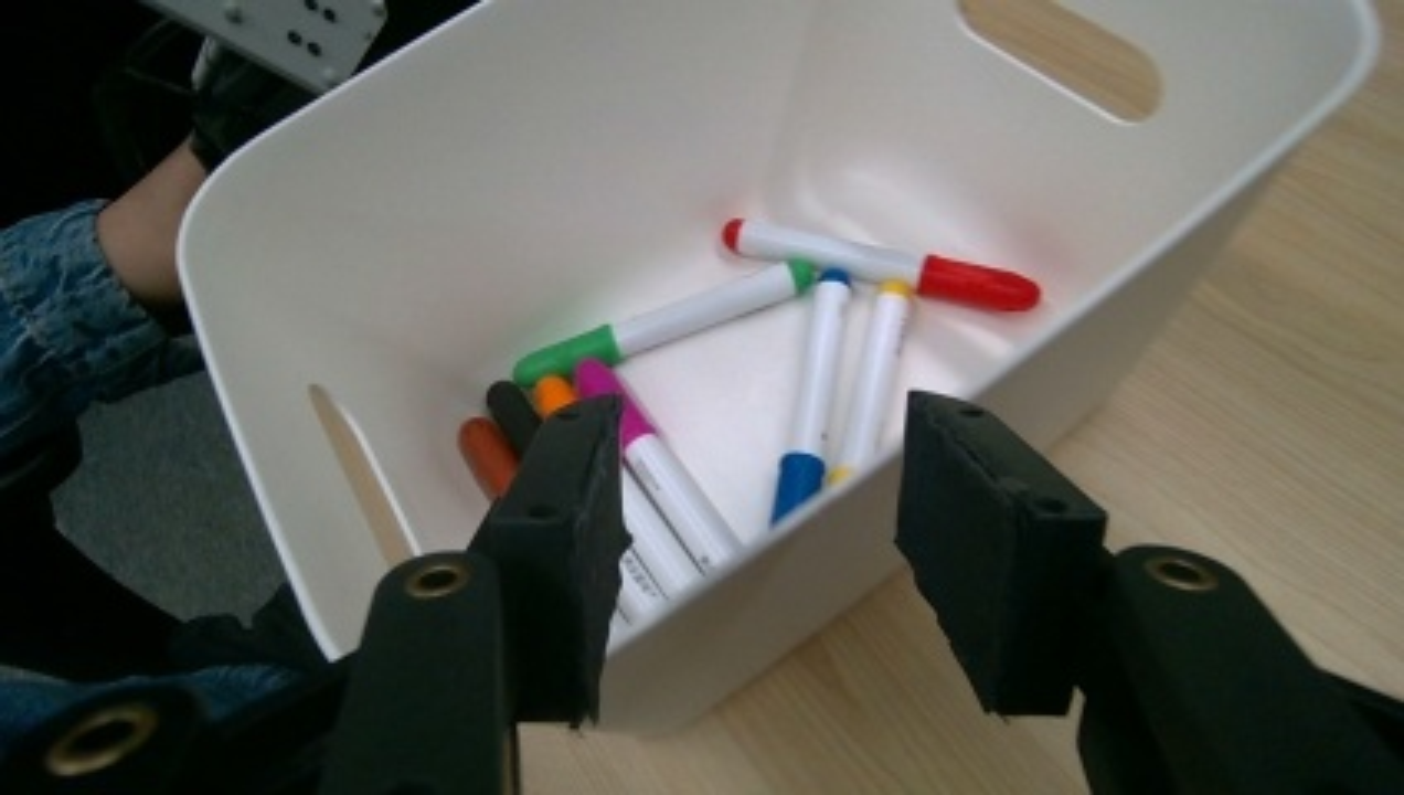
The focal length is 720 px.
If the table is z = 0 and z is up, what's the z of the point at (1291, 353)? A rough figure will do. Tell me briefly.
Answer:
It's 0.00 m up.
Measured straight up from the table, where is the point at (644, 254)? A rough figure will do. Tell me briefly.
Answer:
It's 0.03 m up.
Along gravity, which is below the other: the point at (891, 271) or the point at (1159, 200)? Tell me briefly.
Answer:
The point at (891, 271) is lower.
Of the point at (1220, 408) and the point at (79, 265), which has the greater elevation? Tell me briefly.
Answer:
The point at (79, 265) is higher.
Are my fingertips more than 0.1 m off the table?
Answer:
yes
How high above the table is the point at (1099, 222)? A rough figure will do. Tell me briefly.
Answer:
It's 0.05 m up.
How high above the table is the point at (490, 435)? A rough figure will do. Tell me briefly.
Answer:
Its height is 0.02 m.
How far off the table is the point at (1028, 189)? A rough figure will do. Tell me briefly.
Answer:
It's 0.05 m up.
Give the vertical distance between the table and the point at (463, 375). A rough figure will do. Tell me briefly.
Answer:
Its height is 0.03 m.
